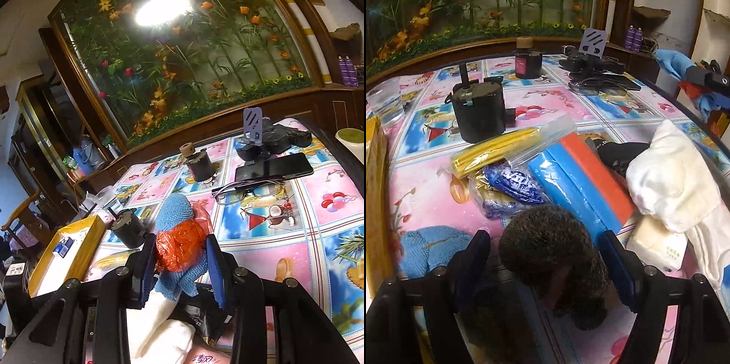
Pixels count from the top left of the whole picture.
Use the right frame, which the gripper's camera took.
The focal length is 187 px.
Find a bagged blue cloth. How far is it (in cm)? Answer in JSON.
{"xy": [510, 185], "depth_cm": 13.7}
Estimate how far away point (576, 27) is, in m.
1.03
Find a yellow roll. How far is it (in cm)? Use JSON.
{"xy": [495, 152], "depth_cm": 15.4}
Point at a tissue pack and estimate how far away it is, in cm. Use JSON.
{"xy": [655, 246], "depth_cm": 11.9}
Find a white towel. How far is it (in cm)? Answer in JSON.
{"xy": [677, 185], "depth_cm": 11.2}
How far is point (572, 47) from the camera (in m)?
0.50
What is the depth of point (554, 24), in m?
1.00
